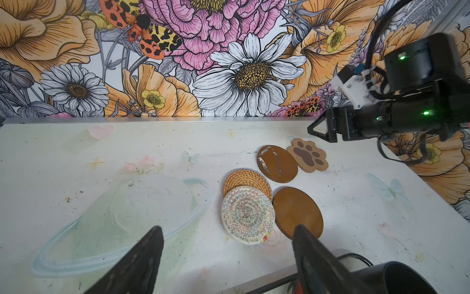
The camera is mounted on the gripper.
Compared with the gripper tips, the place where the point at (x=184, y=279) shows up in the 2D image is lower.
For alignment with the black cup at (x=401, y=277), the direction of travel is right.
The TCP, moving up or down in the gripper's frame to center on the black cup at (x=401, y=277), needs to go 0.18 m down.
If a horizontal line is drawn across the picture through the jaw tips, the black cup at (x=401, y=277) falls below it.
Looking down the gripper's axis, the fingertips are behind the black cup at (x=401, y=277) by 0.06 m.
